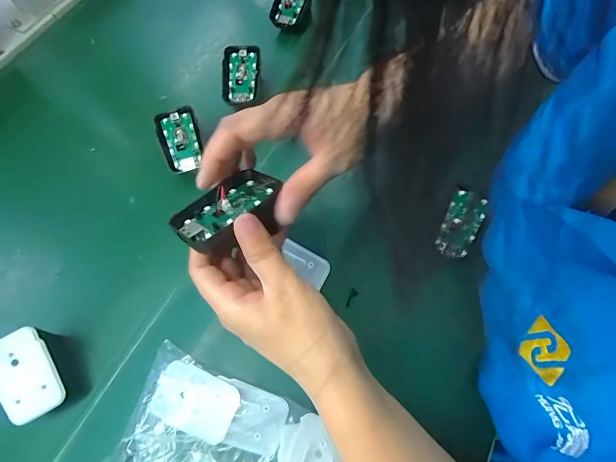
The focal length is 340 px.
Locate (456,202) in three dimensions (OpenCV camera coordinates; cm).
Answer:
(13.8, -2.7, 31.8)

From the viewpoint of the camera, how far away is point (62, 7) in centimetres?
48.9

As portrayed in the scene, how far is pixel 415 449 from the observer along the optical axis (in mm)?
220

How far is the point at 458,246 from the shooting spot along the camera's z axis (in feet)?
1.022

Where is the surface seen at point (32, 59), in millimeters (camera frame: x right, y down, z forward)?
(-388, -242, 482)

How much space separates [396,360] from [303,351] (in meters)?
0.137

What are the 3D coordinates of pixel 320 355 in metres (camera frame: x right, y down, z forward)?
(0.007, 0.071, 0.195)

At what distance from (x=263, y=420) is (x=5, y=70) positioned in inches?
21.74

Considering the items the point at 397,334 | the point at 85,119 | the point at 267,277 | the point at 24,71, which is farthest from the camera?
the point at 85,119

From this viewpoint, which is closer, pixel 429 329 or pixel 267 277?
pixel 267 277

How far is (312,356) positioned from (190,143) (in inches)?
10.77

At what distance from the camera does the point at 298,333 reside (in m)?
0.192

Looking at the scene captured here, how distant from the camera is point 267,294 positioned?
0.650 feet

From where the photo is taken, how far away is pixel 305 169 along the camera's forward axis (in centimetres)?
22.4

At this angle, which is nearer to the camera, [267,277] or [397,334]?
[267,277]

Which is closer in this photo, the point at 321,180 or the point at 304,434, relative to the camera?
the point at 321,180

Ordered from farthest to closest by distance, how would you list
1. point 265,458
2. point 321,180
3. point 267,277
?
1. point 265,458
2. point 321,180
3. point 267,277

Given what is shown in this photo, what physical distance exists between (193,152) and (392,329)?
10.65 inches

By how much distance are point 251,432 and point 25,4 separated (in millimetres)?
629

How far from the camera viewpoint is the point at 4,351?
27.4 cm

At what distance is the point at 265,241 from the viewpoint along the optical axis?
20.8 cm

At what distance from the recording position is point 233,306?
8.00 inches

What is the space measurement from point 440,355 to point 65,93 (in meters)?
0.663
